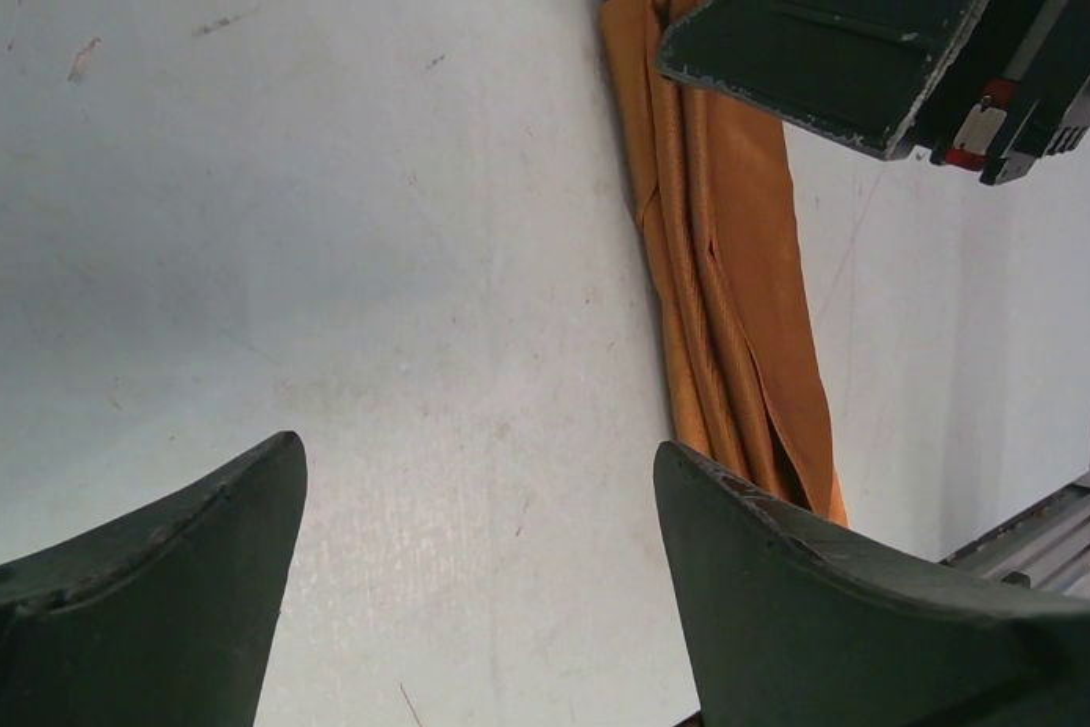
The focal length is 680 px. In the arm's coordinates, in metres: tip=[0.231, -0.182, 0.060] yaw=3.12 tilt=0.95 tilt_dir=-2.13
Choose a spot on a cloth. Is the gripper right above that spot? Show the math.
Cloth: at (704, 143)
Spot straight below the gripper: (370, 424)
Gap right in the image ≈ 0.113 m
Gap up in the image ≈ 0.087 m
Image right, in the arm's axes = (cos(yaw), sin(yaw)) = (cos(3.12), sin(3.12)) = (-1.000, 0.022)
Image up, in the arm's axes = (-sin(yaw), cos(yaw)) = (-0.022, -1.000)
Move = gap right × image right + gap up × image up = 0.113 × (-1.000, 0.022) + 0.087 × (-0.022, -1.000) = (-0.115, -0.085) m
New position = tip + move = (0.231, -0.182) + (-0.115, -0.085) = (0.116, -0.267) m
Distance to move = √((-0.115)² + (-0.085)²) = 0.143 m
Lined up (within 0.02 m)? 0.143 ≥ 0.02, so no
